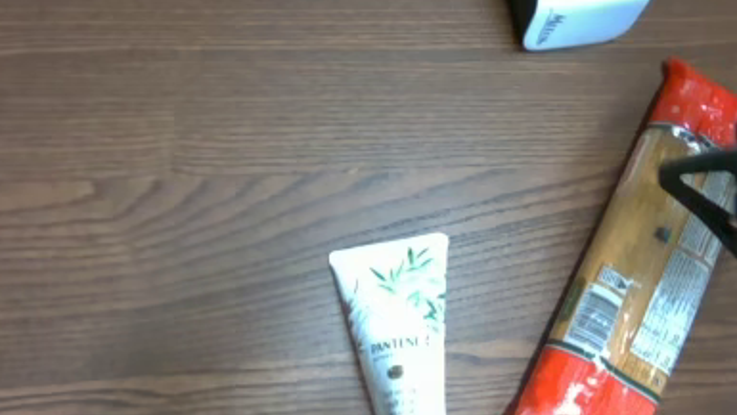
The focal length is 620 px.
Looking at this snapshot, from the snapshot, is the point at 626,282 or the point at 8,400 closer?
the point at 8,400

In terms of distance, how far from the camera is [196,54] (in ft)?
1.411

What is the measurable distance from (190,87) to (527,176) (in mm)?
237

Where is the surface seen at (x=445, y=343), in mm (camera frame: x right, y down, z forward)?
(51, 89, 402)

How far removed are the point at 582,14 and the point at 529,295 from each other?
7.71 inches

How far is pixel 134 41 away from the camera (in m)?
0.427

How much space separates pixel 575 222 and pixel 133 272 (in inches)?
11.61

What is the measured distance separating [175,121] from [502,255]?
9.20 inches

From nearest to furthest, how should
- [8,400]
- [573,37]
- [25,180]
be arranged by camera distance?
1. [8,400]
2. [25,180]
3. [573,37]

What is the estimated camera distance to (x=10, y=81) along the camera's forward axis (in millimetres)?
412

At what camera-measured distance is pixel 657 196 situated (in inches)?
16.67

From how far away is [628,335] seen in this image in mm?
391

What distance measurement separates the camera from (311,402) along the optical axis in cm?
38.5

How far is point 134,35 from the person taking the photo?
428 mm

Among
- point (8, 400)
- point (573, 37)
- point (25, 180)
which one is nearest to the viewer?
point (8, 400)

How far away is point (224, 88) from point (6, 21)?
14.1 centimetres

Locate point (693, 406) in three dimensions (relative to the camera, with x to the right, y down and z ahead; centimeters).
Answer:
(22.9, 14.0, 41.1)

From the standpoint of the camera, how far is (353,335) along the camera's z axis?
395 millimetres

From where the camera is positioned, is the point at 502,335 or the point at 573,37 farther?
the point at 573,37

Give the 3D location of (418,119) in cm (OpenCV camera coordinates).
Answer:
(3.6, -6.1, 43.7)

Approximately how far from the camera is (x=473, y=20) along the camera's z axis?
1.510 ft

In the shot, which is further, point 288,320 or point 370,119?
point 370,119

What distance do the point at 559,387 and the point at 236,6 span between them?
332 mm
